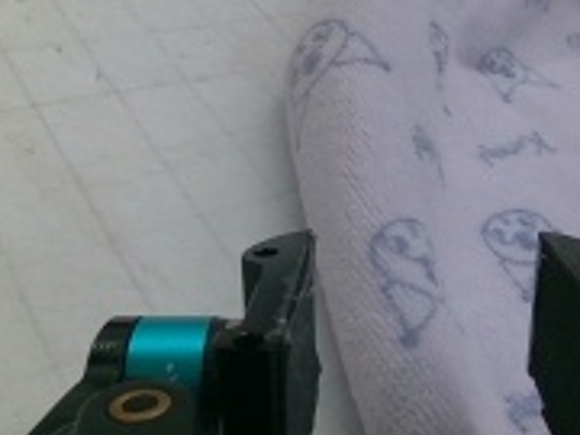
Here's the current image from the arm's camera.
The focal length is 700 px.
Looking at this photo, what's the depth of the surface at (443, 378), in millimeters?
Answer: Depth: 94 mm.
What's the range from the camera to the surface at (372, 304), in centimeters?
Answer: It's roughly 10.3 cm from the lens.
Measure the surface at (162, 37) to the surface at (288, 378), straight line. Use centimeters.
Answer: Roughly 15.6 cm.
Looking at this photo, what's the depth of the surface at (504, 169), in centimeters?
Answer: About 19.2 cm.
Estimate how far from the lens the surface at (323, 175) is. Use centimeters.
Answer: Depth: 13.0 cm.
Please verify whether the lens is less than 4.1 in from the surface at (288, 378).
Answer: yes
